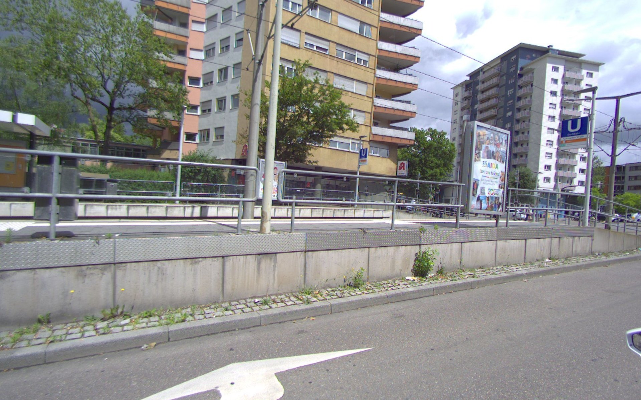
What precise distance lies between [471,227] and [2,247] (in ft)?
24.0

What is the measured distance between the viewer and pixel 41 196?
343cm

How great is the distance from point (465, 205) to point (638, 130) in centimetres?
2548

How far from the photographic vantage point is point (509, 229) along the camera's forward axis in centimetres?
769

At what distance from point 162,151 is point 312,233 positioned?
3400cm

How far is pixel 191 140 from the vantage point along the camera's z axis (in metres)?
33.7

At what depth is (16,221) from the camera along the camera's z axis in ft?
15.6

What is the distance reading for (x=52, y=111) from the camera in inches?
1076

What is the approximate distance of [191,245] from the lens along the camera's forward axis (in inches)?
159

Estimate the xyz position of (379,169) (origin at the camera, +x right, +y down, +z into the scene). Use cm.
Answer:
(588, -327, 3395)

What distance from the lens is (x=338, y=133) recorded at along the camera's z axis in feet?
103

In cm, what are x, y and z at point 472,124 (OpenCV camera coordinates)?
(317, -159, 696)

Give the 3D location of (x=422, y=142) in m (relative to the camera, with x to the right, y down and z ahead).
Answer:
(12.47, -7.19, 41.01)

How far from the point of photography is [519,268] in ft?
23.2

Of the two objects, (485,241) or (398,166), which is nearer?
(485,241)

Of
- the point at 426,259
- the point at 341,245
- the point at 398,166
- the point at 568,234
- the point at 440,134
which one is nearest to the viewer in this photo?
the point at 341,245

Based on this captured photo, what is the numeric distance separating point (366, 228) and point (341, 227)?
0.50m

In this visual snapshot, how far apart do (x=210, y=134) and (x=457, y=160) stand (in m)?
29.3

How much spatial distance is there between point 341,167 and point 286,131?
10643mm

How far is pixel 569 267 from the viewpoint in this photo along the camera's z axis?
26.2ft

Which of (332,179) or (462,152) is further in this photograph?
(332,179)

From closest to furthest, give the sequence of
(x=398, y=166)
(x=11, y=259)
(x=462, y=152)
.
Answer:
1. (x=11, y=259)
2. (x=462, y=152)
3. (x=398, y=166)

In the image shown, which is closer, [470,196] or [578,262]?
[470,196]
